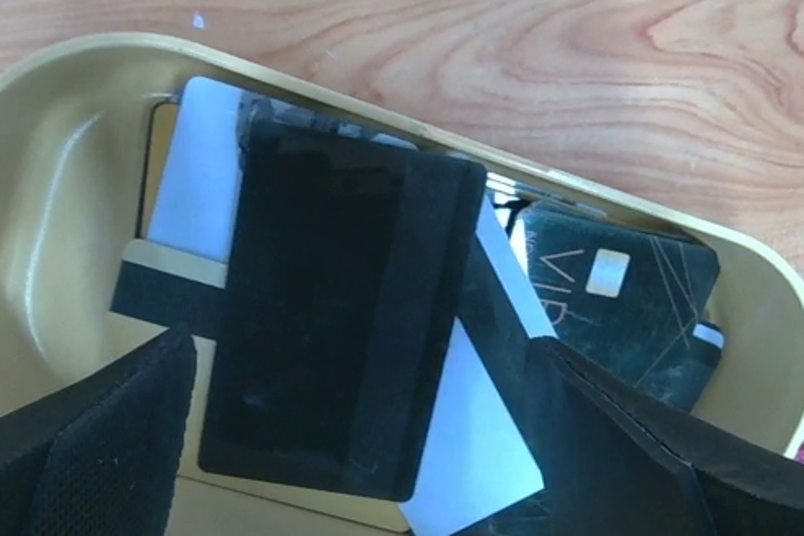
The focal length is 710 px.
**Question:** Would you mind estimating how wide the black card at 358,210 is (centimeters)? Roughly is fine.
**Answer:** 5 cm

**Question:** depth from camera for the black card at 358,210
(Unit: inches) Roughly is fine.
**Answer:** 6 in

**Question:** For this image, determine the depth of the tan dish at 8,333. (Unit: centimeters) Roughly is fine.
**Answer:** 17 cm

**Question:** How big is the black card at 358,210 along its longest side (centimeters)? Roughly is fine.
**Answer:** 8 cm

